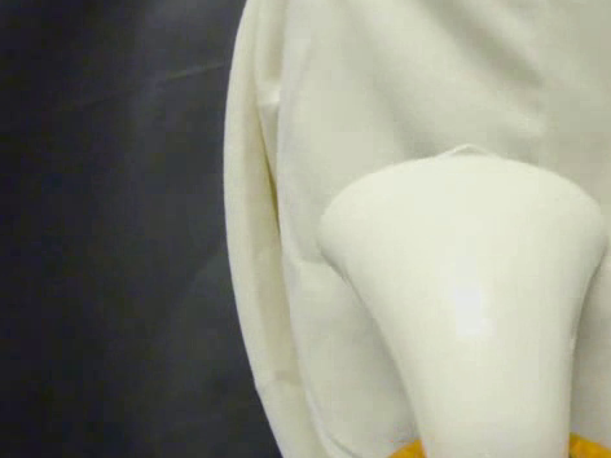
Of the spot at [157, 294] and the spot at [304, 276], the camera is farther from the spot at [157, 294].
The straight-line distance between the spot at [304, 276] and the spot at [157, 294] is 26.5 cm.
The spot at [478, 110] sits 16.2 cm from the camera.
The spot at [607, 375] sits 14.4 cm from the camera.
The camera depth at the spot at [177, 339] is 42.8 cm.
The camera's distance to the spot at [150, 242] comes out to 42.2 cm.
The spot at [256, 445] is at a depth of 44.0 cm.
